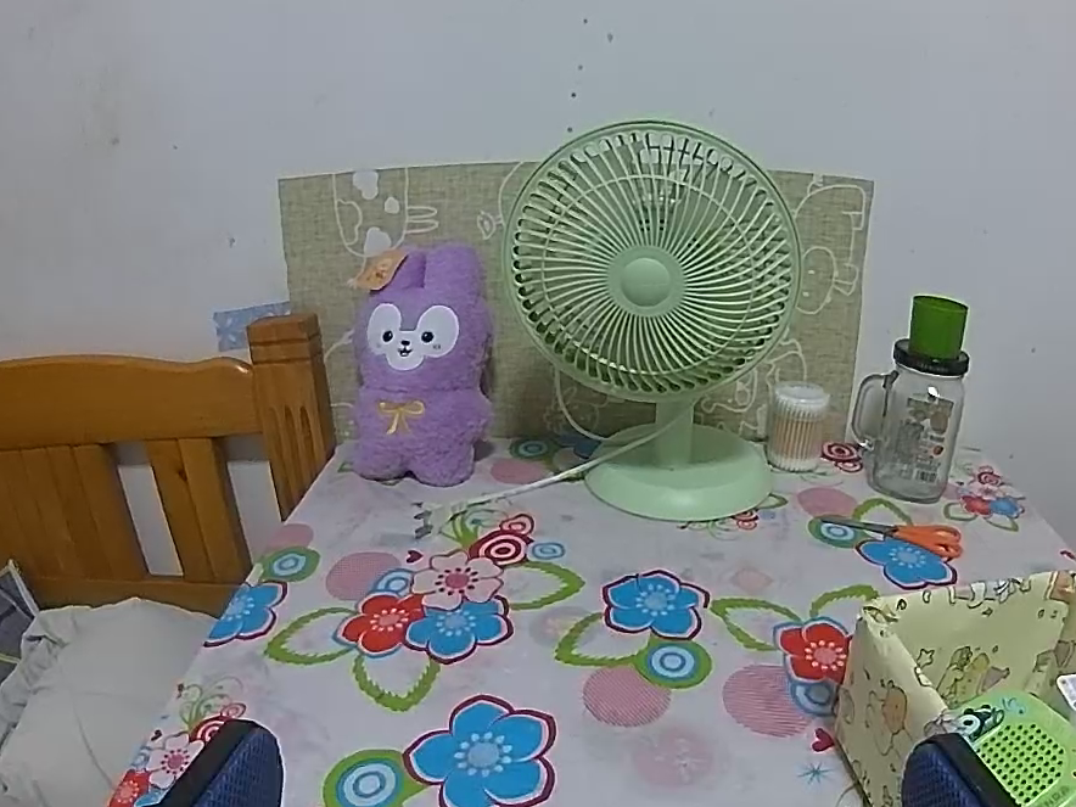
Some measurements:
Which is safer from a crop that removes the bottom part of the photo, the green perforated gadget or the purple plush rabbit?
the purple plush rabbit
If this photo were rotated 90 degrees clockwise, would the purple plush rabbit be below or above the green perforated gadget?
above
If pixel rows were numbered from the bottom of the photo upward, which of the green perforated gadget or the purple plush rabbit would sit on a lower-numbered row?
the green perforated gadget
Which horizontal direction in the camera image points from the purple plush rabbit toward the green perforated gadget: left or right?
right
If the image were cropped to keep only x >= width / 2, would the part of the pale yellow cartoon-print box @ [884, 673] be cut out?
no
